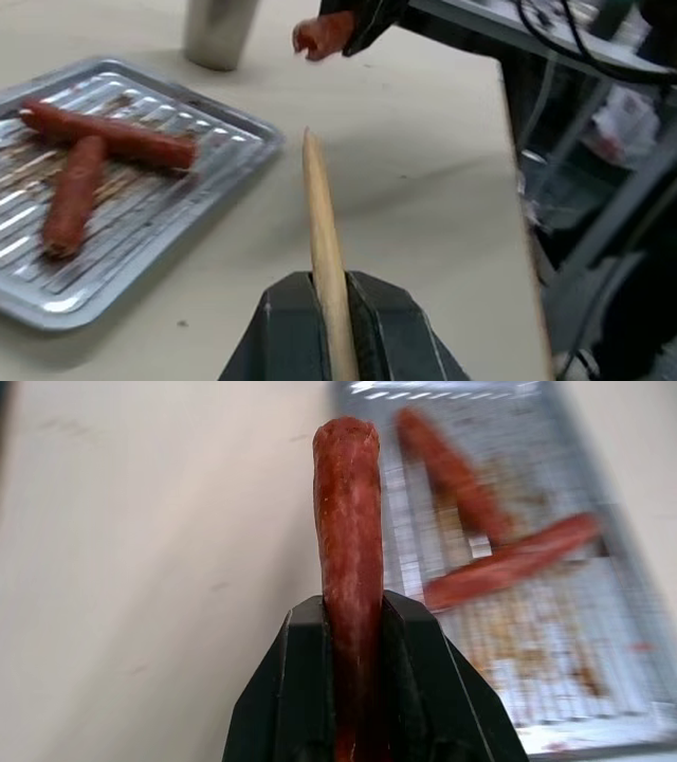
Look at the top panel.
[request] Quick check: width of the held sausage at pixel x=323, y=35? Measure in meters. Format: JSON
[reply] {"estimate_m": 0.021}
